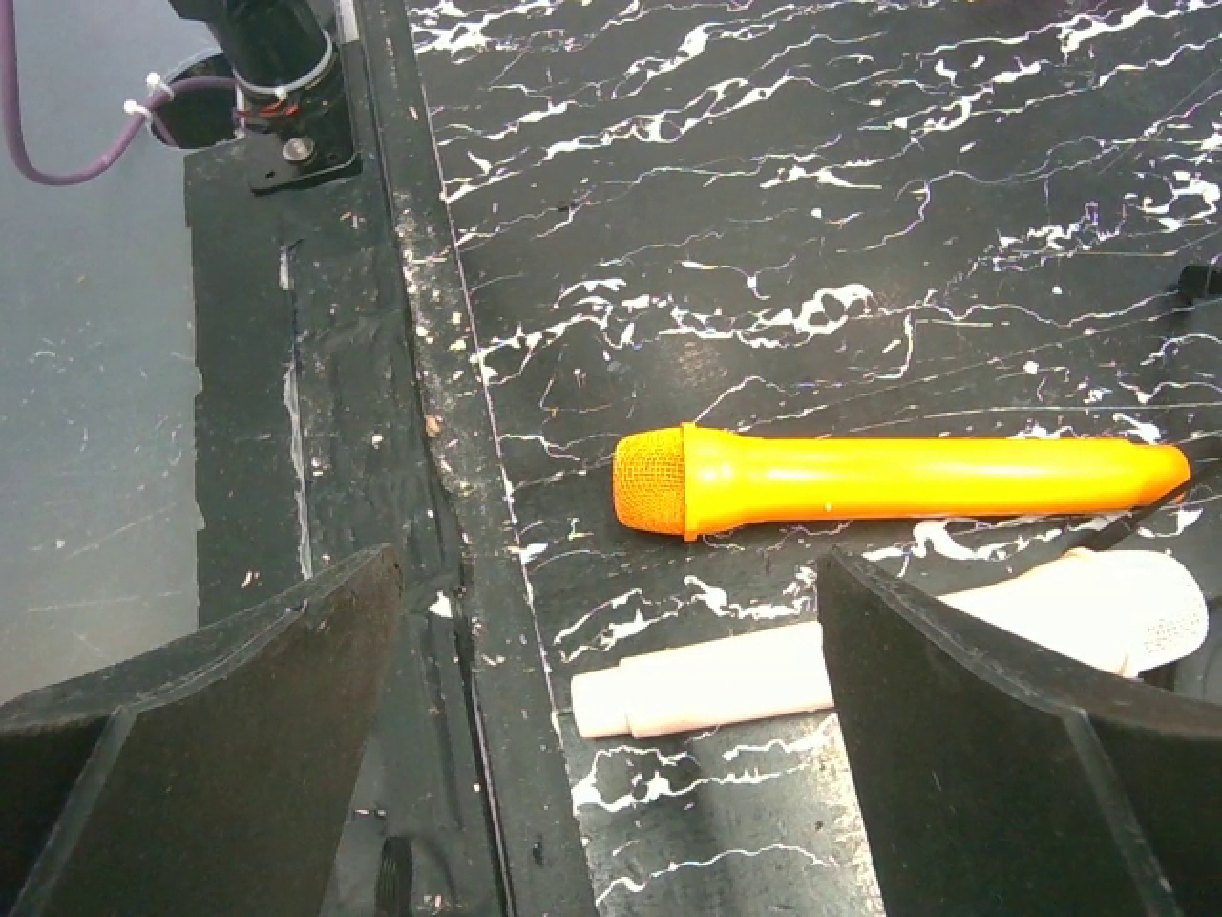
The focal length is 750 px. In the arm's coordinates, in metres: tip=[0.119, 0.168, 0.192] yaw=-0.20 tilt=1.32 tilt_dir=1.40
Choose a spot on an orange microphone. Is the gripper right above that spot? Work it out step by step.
Orange microphone: pixel (690, 482)
Spot straight below the gripper: (651, 693)
Error right in the picture ≈ 0.018 m
Error up in the picture ≈ 0.077 m
Picture right, in the arm's axes = (cos(yaw), sin(yaw)) = (cos(-0.20), sin(-0.20)) = (0.980, -0.199)
Picture up, in the arm's axes = (-sin(yaw), cos(yaw)) = (0.199, 0.980)
Move = error right × picture right + error up × picture up = 0.018 × (0.980, -0.199) + 0.077 × (0.199, 0.980) = (0.033, 0.072) m
New position = tip + move = (0.119, 0.168) + (0.033, 0.072) = (0.152, 0.240) m
Length of the move = √(0.033² + 0.072²) = 0.079 m
Lined up (within 0.02 m)? 0.079 ≥ 0.02, so no
